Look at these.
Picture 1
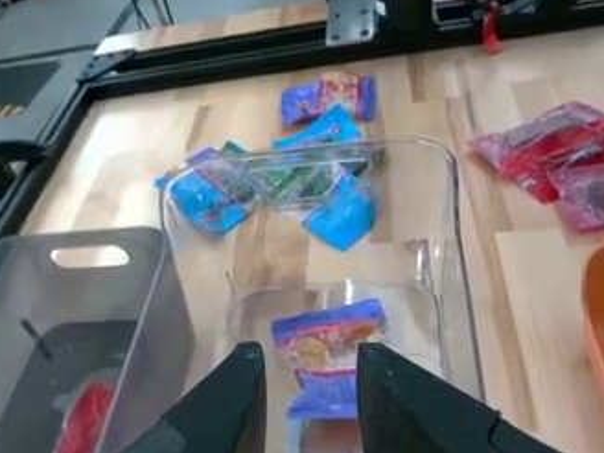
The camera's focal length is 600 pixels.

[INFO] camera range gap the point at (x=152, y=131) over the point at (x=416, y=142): 4 inches.
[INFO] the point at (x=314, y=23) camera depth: 28 inches.
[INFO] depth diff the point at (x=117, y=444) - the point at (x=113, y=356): -5 inches.
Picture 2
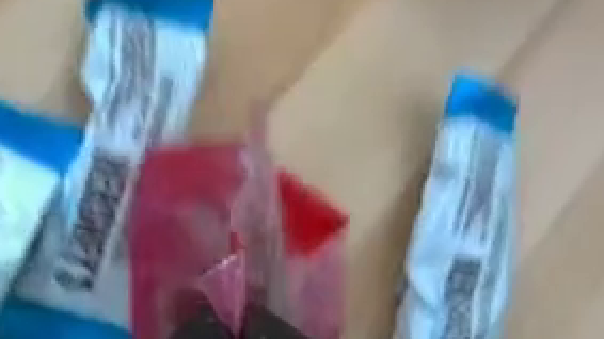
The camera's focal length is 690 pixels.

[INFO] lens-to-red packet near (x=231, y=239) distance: 5 inches.
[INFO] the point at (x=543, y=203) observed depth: 9 inches.
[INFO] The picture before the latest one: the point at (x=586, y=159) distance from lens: 18 inches.
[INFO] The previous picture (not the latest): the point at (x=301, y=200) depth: 19 inches.
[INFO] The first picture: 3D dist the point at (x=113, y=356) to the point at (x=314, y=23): 18 inches.
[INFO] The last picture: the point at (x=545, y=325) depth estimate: 9 inches.
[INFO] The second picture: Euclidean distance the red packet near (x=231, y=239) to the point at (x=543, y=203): 6 inches.
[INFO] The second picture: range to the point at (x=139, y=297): 5 inches.
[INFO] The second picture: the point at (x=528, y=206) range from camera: 9 inches.
